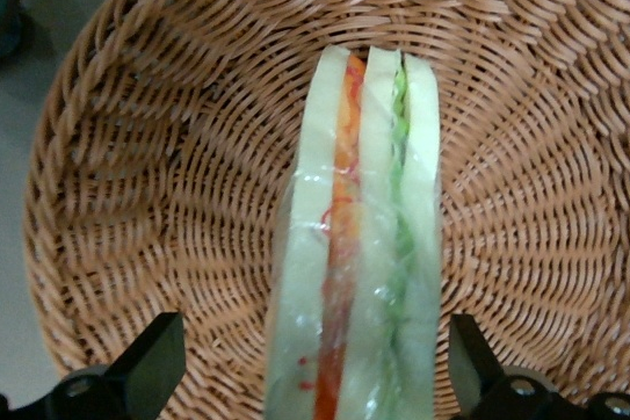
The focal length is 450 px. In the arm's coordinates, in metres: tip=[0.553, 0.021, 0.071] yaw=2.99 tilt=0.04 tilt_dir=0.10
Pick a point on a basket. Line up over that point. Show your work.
Basket: at (573, 53)
Where the gripper would land: (320, 320)
Error right in the picture: about 0.104 m
Error up in the picture: about 0.097 m
Picture right, in the arm's axes = (cos(yaw), sin(yaw)) = (cos(2.99), sin(2.99)) = (-0.989, 0.151)
Picture up, in the arm's axes = (-sin(yaw), cos(yaw)) = (-0.151, -0.989)
Move = error right * picture right + error up * picture up = 0.104 * (-0.989, 0.151) + 0.097 * (-0.151, -0.989) = (-0.118, -0.080) m
New position = tip + move = (0.553, 0.021) + (-0.118, -0.080) = (0.435, -0.059) m
Distance to move = sqrt((-0.118)^2 + (-0.080)^2) = 0.143 m
Lined up before moving (within 0.02 m)? 0.143 >= 0.02, so no
